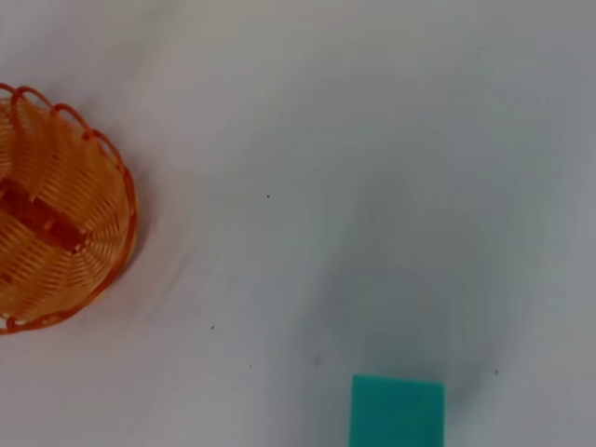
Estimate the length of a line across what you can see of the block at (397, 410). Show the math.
Real span: about 4.3 cm
Edges: (350, 410), (444, 410)
Span in pixels = 444 - 350 = 94 px
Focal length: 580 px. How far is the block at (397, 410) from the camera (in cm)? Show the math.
Depth = focal length * real span / span in pixels = 580 * 4.3 / 94 = 26.5 cm
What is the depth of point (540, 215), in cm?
31.6
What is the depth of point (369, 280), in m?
0.321
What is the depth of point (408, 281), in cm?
31.8
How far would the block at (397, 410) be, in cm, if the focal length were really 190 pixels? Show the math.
Depth = focal length * real span / span in pixels = 190 * 4.3 / 94 = 8.7 cm
